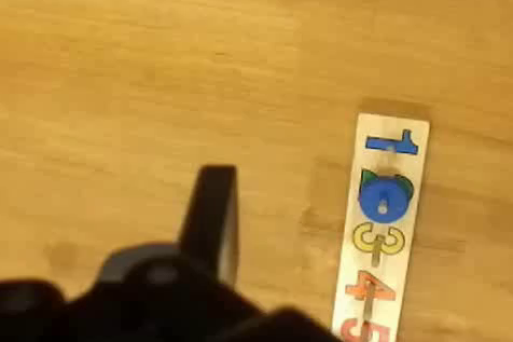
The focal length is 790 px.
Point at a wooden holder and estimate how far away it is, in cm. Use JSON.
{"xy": [390, 262], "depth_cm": 63.7}
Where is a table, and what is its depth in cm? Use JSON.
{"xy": [53, 92], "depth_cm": 63.1}
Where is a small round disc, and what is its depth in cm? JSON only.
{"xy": [369, 200], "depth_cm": 61.9}
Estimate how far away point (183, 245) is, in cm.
12.5
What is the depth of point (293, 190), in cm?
63.1
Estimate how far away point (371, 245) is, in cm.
63.4
